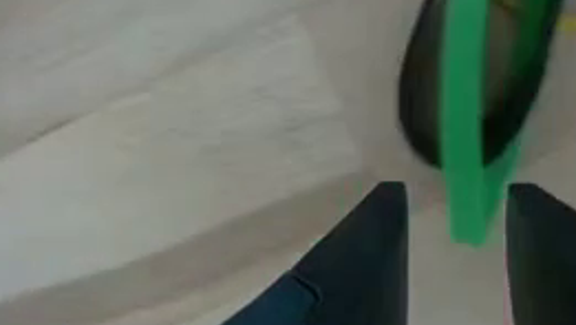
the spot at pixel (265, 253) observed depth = 5.8 in
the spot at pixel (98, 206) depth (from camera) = 6.0 in
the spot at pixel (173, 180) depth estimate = 5.9 in
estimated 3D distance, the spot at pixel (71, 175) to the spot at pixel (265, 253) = 1.7 in
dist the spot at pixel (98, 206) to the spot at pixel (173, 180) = 0.7 in
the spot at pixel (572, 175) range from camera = 5.3 in
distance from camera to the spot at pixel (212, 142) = 5.8 in
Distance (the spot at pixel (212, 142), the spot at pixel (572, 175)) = 2.8 in
